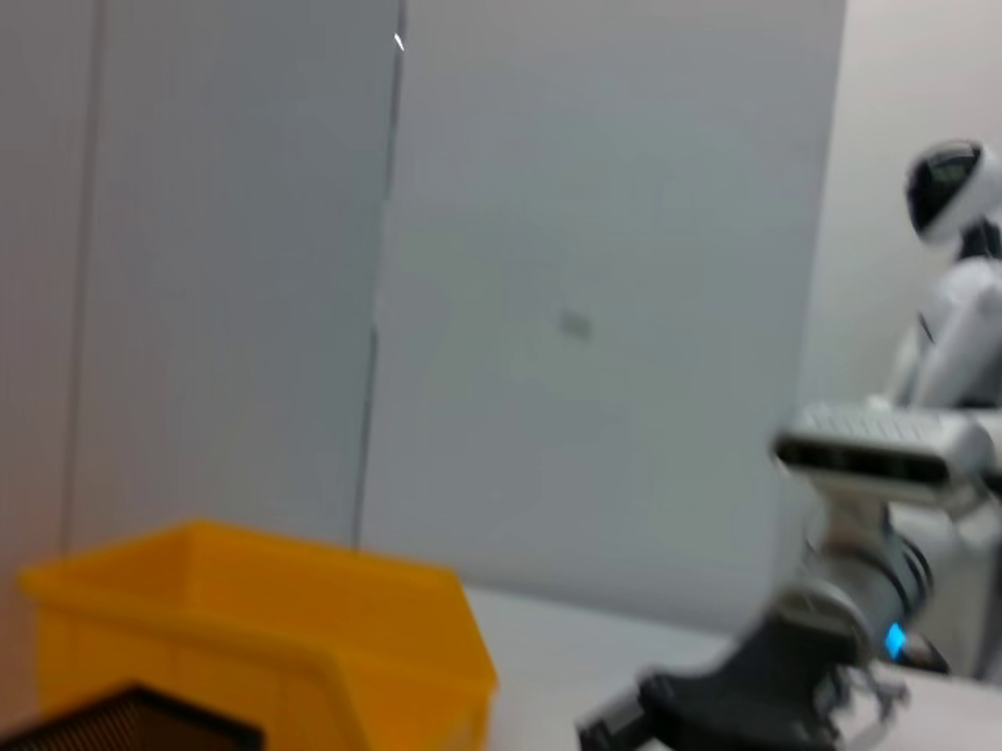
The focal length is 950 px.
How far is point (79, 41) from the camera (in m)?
0.536
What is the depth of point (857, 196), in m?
2.507
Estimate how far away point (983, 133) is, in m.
2.434
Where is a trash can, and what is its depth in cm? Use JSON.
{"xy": [268, 642], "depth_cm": 44.1}
